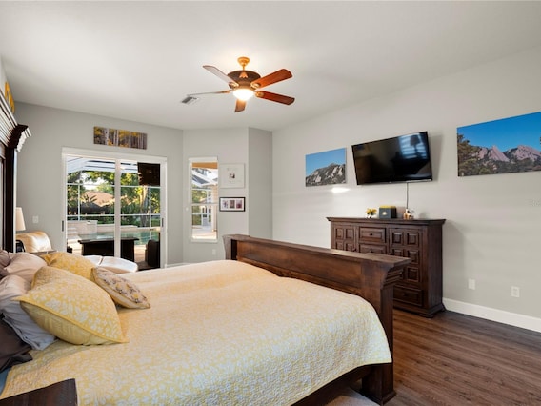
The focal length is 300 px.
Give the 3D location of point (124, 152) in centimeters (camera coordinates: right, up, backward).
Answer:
(-270, 92, -535)

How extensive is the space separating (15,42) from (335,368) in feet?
12.7

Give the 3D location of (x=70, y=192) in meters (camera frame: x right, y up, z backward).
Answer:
(-3.40, 0.17, -4.91)

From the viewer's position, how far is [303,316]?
1.61m

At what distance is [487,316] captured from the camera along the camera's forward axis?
11.2ft

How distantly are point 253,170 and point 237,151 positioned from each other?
0.50 m

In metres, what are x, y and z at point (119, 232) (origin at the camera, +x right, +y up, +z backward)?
(-2.79, -0.54, -5.36)

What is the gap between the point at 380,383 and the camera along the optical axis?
194 centimetres

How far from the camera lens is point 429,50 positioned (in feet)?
10.2

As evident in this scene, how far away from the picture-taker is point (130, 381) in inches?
41.6

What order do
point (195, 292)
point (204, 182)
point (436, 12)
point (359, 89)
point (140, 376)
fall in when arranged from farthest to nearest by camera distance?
point (204, 182) → point (359, 89) → point (436, 12) → point (195, 292) → point (140, 376)

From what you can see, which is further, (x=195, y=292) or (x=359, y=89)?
(x=359, y=89)

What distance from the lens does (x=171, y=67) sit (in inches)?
130

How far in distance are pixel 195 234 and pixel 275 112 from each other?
2.90 meters

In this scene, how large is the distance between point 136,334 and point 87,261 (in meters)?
1.00

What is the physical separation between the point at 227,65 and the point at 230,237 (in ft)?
6.33

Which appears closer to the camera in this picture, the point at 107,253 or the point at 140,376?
the point at 140,376

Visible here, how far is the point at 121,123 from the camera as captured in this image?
17.4 ft

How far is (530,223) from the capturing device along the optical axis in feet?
10.3

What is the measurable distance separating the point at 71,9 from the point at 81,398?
2761 mm

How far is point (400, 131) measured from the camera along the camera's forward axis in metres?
4.17

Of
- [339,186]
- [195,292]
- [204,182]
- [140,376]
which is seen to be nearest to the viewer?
[140,376]

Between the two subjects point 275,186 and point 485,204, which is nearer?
point 485,204
